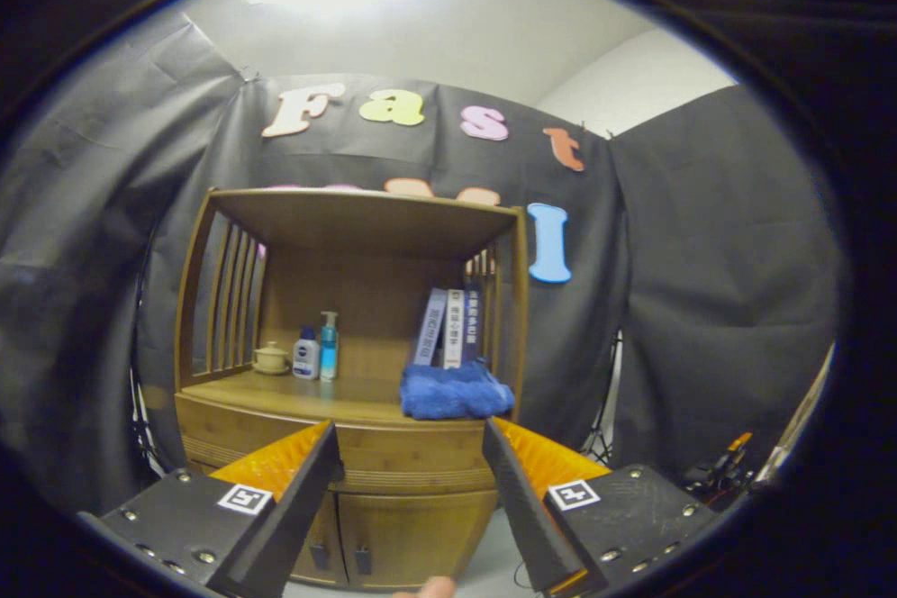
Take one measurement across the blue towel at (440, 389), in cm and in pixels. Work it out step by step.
Real size ≈ 17.6 cm
Edge pixels: (400, 391), (507, 387)
Size in pixels = √((507 − 400)² + (391 − 387)²) = 107 px
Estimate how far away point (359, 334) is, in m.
0.81
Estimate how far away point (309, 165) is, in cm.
78.8
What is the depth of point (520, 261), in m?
0.50
